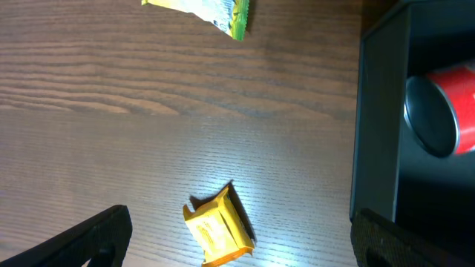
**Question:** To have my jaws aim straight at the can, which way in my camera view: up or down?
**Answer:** up

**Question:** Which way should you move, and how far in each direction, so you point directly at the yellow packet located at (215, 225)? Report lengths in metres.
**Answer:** left 0.024, then down 0.119

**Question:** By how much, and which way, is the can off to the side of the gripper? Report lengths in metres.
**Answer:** right 0.143

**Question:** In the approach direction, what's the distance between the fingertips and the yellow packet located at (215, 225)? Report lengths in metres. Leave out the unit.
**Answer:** 0.108

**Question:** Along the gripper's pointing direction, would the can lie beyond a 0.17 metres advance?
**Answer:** no

